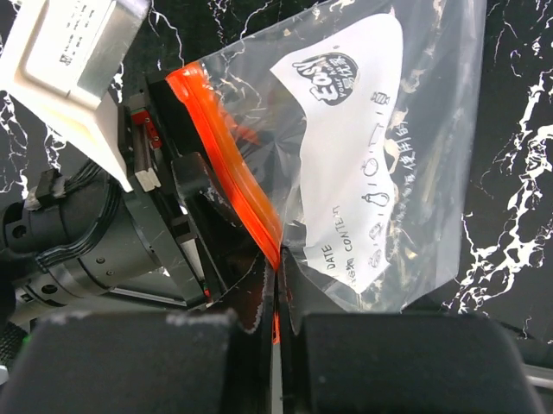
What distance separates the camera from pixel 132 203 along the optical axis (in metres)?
0.137

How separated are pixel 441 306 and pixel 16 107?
1.567 feet

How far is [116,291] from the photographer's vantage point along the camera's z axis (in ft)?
1.248

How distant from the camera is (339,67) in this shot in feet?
0.945

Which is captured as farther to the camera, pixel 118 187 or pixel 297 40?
pixel 297 40

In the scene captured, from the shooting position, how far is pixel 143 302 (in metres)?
0.379

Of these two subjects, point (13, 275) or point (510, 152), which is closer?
point (13, 275)

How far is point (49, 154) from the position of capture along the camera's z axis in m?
0.345

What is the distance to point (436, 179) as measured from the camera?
32.0cm

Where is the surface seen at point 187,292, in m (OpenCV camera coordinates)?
(-0.046, 0.041, 0.169)

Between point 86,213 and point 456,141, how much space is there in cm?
30.3

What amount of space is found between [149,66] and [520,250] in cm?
39.9

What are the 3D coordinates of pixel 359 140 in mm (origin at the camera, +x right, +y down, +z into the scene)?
(74, -66, 314)

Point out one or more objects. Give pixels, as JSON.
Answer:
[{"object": "bowed red-orange zipper", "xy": [225, 165]}]

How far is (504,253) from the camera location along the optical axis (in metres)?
0.331

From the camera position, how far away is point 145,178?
13.2 centimetres

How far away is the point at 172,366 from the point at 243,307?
5.3 cm

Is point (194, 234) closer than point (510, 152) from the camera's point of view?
Yes
